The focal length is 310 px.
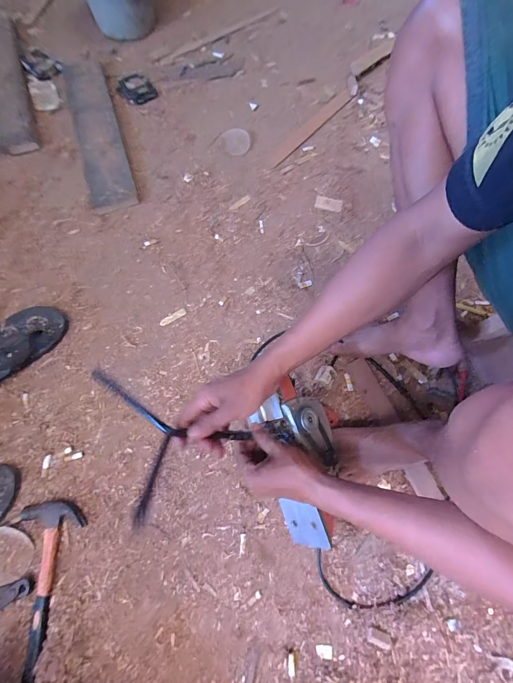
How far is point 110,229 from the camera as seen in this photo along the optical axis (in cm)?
76.5

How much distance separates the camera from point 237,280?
2.359 feet

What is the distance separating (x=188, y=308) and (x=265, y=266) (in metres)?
0.202

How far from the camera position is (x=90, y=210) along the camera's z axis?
0.780 metres

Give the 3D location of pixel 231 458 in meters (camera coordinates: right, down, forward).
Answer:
(-0.047, 0.221, 0.590)

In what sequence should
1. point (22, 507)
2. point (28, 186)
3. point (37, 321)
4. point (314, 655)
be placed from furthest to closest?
point (28, 186)
point (37, 321)
point (22, 507)
point (314, 655)

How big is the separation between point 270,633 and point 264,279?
652 mm

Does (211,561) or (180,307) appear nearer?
(211,561)

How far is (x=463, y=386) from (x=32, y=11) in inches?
71.87

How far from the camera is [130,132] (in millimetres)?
880

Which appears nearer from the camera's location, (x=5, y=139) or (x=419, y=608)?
(x=419, y=608)

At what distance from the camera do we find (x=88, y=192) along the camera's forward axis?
794 millimetres

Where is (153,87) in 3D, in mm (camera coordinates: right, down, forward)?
(-309, -762, 937)

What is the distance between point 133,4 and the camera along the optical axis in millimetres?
975

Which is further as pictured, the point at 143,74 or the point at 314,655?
the point at 143,74

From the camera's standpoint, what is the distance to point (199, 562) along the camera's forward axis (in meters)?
0.539

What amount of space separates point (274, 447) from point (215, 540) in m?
0.259

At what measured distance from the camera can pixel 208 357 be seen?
25.69 inches

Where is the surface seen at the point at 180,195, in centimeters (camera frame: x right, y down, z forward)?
(-19.3, -37.1, 79.6)

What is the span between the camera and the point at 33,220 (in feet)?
2.566

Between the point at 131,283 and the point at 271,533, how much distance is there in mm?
594

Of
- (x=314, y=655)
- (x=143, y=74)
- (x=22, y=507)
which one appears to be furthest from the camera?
(x=143, y=74)

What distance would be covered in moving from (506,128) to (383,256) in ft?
0.423
